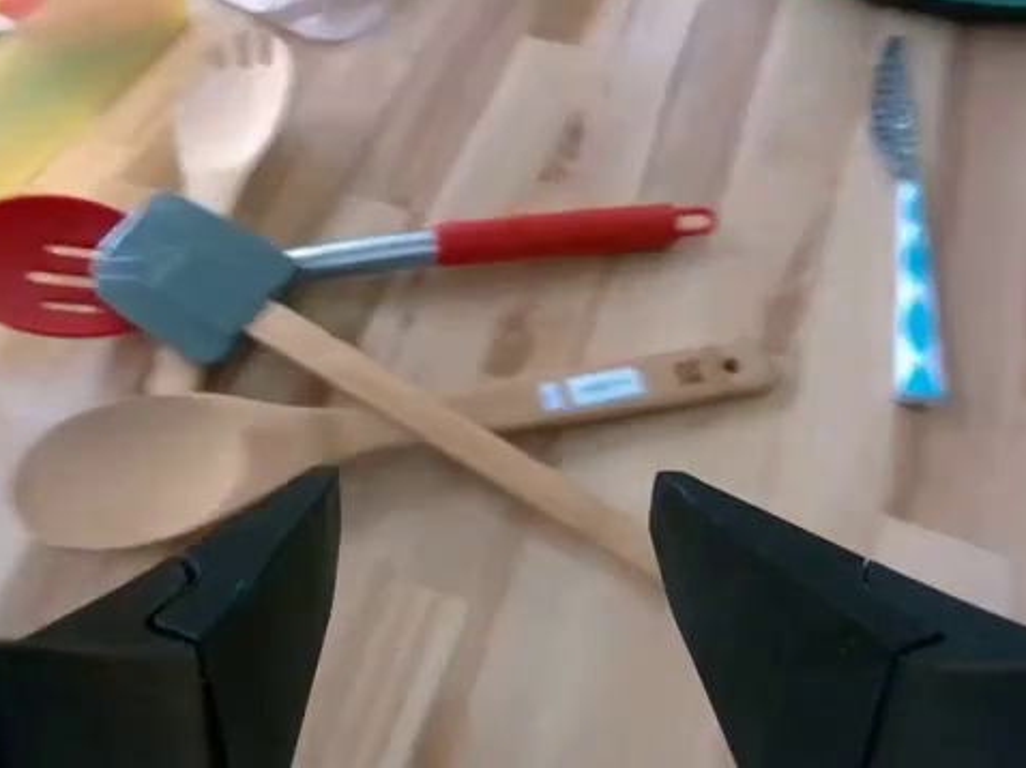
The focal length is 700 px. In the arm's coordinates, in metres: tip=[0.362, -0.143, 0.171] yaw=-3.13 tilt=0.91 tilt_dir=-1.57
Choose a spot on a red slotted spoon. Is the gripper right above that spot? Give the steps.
Red slotted spoon: pixel (31, 264)
Going straight down, the gripper lands at: (457, 684)
Error right in the image ≈ -0.189 m
Error up in the image ≈ 0.168 m
Image right, in the arm's axes = (cos(yaw), sin(yaw)) = (cos(-3.13), sin(-3.13)) = (-1.000, -0.012)
Image up, in the arm's axes = (-sin(yaw), cos(yaw)) = (0.012, -1.000)
Move = error right * image right + error up * image up = -0.189 * (-1.000, -0.012) + 0.168 * (0.012, -1.000) = (0.191, -0.166) m
New position = tip + move = (0.362, -0.143) + (0.191, -0.166) = (0.553, -0.309) m
Length of the move = sqrt(0.191^2 + (-0.166)^2) = 0.253 m
Lined up (within 0.02 m)? 0.253 >= 0.02, so no
